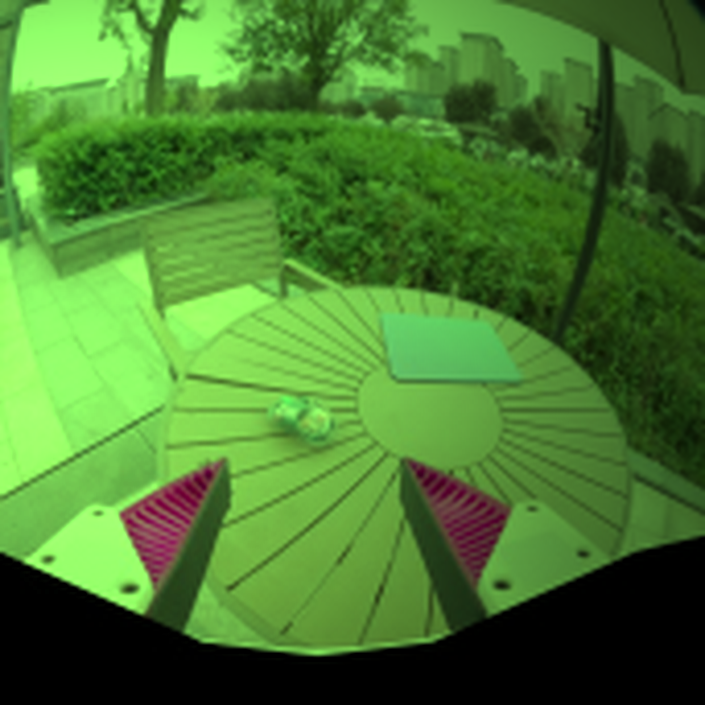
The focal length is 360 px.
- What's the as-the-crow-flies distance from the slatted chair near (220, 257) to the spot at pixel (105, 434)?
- I'd say 37.0 in.
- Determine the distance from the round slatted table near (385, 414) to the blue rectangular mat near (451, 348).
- 9.2 in or so.
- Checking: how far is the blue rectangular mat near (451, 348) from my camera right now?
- Close to 27.1 in.
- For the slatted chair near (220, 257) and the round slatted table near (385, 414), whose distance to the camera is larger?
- The slatted chair is farther.
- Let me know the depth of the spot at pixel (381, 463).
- Around 18.0 in.
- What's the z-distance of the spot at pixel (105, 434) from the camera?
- It's 49.5 in away.
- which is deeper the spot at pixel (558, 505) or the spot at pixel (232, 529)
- That would be the spot at pixel (558, 505).
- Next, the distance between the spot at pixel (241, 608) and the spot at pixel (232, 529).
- Straight line: 3.8 in.
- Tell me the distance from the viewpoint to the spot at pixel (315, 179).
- Around 100.4 in.
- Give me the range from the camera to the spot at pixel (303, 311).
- Somewhere near 29.4 in.
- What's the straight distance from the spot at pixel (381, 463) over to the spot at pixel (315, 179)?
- I'd say 101.6 in.
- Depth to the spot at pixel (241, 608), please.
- Around 11.0 in.
